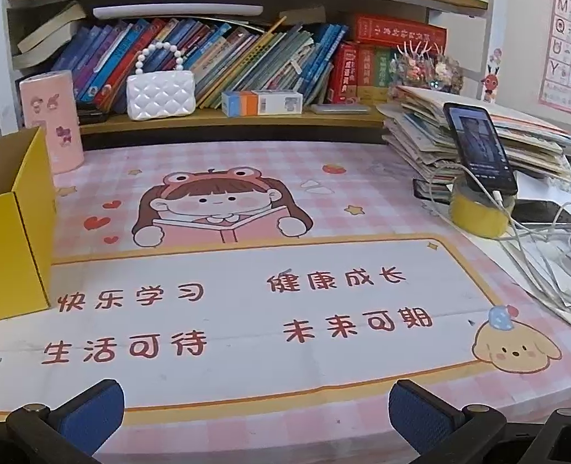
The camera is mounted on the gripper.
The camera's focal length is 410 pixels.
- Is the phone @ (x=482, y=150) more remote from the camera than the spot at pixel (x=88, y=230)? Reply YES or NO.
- YES
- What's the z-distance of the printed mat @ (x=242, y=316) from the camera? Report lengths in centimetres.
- 33.2 centimetres
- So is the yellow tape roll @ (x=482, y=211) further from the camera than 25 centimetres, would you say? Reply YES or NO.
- YES
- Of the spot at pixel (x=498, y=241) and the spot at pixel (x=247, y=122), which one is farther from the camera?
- the spot at pixel (x=247, y=122)
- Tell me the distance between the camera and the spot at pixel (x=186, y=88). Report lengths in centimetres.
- 69.1 centimetres
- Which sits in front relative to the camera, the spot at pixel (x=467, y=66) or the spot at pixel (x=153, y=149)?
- the spot at pixel (x=153, y=149)
